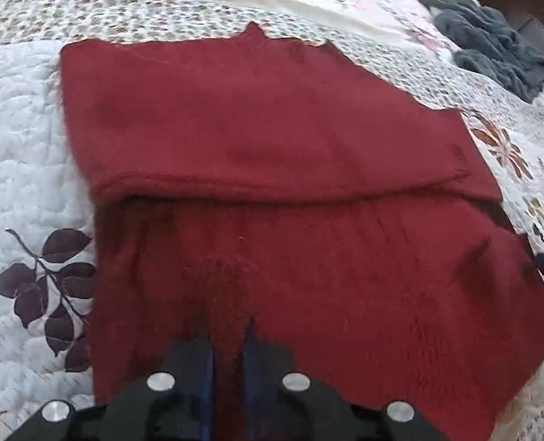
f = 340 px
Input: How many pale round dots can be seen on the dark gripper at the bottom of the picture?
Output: There are four pale round dots on the gripper.
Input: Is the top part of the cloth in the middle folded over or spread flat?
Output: Folded over
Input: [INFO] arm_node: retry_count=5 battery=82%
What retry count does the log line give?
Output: The log line gives a retry count of 5.
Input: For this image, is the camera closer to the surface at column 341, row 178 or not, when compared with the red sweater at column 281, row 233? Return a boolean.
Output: False
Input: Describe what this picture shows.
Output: A dark gripper with pale round dots reaches toward a partly folded red piece of fabric, which looks like a garment, lying on a patterned white cover.
